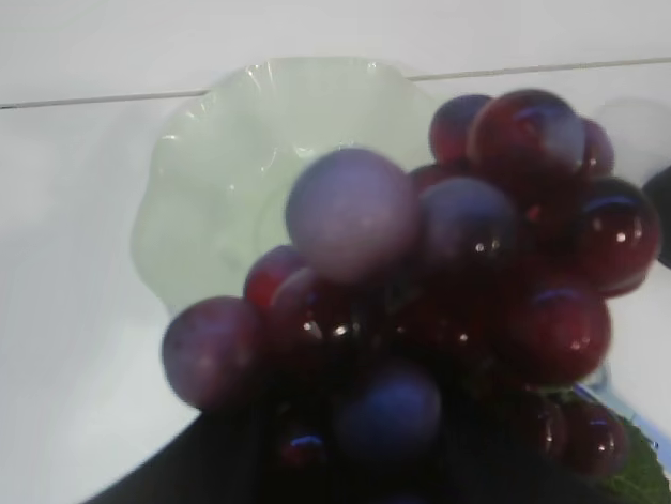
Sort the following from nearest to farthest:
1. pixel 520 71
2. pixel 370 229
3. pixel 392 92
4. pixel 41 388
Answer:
pixel 370 229 → pixel 41 388 → pixel 392 92 → pixel 520 71

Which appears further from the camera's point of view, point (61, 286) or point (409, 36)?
point (409, 36)

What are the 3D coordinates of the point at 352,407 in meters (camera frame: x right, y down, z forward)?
(0.003, 0.025, 0.087)

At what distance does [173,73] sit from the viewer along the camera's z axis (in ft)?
1.302

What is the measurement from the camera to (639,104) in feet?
1.309

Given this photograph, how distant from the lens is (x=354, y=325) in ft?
0.291

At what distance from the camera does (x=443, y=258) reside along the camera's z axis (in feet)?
0.291

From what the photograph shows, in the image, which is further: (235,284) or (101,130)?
(101,130)

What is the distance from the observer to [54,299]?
13.64 inches

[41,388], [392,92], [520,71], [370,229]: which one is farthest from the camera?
[520,71]

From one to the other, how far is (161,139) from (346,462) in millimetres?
291

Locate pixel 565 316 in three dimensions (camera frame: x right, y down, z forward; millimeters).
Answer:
(38, 10, 88)

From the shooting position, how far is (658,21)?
0.417 metres

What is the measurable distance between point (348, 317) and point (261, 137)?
291 millimetres

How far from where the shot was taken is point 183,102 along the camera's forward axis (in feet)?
1.282

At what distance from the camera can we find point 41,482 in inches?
12.47

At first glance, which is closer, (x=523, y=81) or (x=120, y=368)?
(x=120, y=368)

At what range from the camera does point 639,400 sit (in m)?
0.342

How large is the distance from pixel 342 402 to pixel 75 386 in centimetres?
29.9

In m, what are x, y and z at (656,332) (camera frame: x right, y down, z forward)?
(0.212, 0.053, 0.354)

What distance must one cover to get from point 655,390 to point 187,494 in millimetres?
362

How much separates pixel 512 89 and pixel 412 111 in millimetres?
89
